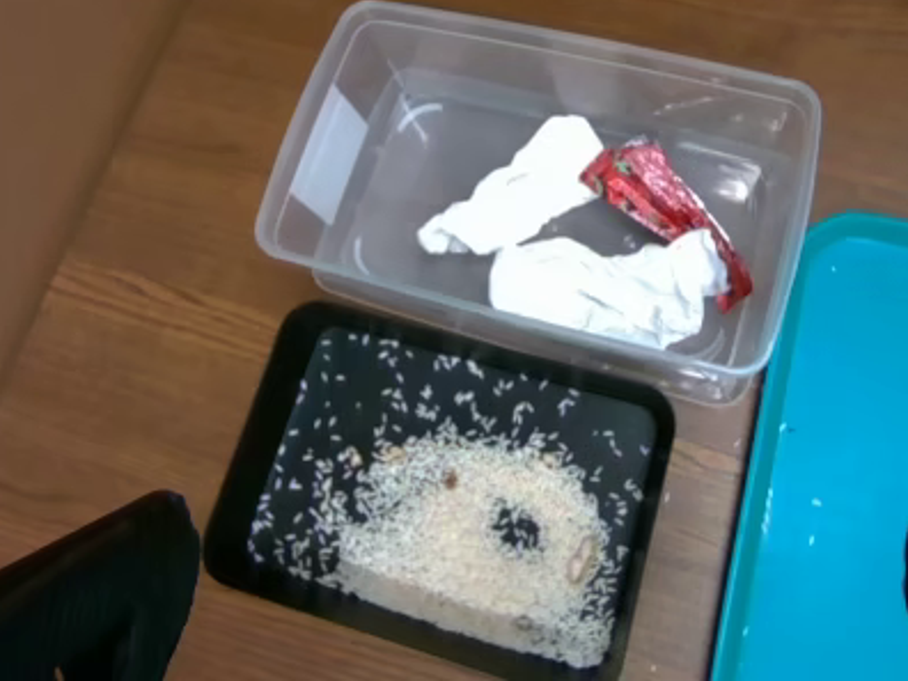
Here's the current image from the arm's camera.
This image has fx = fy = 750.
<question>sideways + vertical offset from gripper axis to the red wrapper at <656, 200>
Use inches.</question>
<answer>2.7 to the right, then 4.4 down</answer>
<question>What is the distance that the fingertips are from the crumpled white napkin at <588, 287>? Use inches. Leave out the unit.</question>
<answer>16.2</answer>
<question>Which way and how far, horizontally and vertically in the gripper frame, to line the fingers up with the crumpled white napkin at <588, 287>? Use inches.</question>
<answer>0.8 to the right, then 6.4 down</answer>
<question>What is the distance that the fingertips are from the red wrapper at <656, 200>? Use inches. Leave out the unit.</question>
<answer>16.9</answer>
